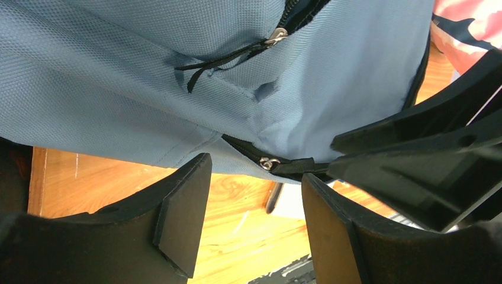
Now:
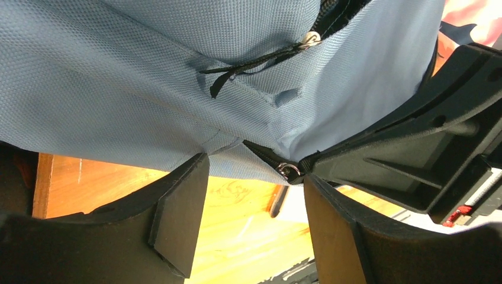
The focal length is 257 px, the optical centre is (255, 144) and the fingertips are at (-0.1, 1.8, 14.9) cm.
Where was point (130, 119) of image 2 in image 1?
[112, 115]
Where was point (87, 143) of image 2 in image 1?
[78, 138]
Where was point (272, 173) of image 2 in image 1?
[256, 168]
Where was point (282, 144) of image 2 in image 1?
[264, 139]
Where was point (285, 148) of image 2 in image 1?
[267, 142]
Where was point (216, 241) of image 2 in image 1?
[212, 235]
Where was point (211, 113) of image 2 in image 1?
[190, 109]
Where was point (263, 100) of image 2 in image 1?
[244, 96]
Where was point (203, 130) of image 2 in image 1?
[183, 125]
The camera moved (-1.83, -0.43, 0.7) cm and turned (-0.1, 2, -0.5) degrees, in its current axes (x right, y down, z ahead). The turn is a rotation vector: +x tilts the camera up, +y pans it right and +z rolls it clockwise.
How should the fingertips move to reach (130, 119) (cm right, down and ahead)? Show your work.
Match in image 1: (112, 115)
Lens distortion: small
With the camera's turn undone = (112, 115) rotated by (0.1, -2, 0.5) degrees = (100, 113)
Disparity in x = 100 - 130 = -30 px
Pixels from centre = 100 - 255 = -155 px
Depth = (focal length × move right - pixels from centre × move ahead) / disparity = (257 × (-1.83) - (-155) × 0.7) / (-30) = (-470.31 - (-108.5)) / (-30) = -361.81 / (-30) = 12.1 cm
Right of the camera = (x - centre x) × depth / focal length = (130 - 255) × 12.1 / 257 = -5.9 cm
Down from the camera = (y - centre y) × depth / focal length = (119 - 144) × 12.1 / 257 = -1.2 cm
From the fingertips = (right, down, depth) - fingertips = (-5.9, -1.2, 12.1) - (-0.1, 1.8, 14.9) = (-5.8, -3.0, -2.8) cm
Between the fingers? no
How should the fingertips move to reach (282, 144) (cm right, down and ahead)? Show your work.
Match in image 1: (264, 139)
Lens distortion: small
With the camera's turn undone = (264, 139) rotated by (0.1, -2, 0.5) degrees = (255, 139)
Disparity in x = 255 - 282 = -27 px
Pixels from centre = 255 - 255 = 0 px
Depth = (focal length × move right - pixels from centre × move ahead) / disparity = (257 × (-1.83) - 0 × 0.7) / (-27) = (-470.31 - 0) / (-27) = -470.31 / (-27) = 17.4 cm
Right of the camera = (x - centre x) × depth / focal length = (282 - 255) × 17.4 / 257 = 1.8 cm
Down from the camera = (y - centre y) × depth / focal length = (144 - 144) × 17.4 / 257 = 0.0 cm
From the fingertips = (right, down, depth) - fingertips = (1.8, 0.0, 17.4) - (-0.1, 1.8, 14.9) = (1.9, -1.8, 2.5) cm
Between the fingers? no
